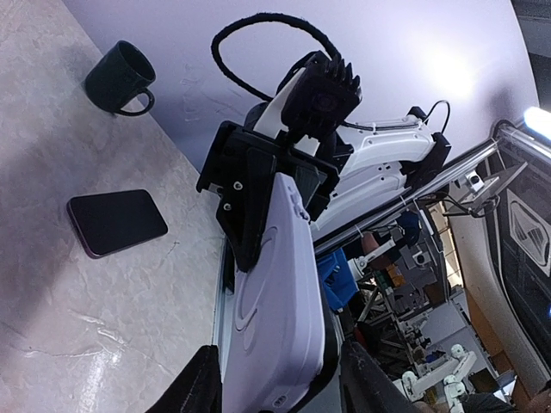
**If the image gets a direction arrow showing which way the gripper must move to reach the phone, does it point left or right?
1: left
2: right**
1

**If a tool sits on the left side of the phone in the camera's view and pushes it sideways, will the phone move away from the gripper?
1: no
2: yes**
1

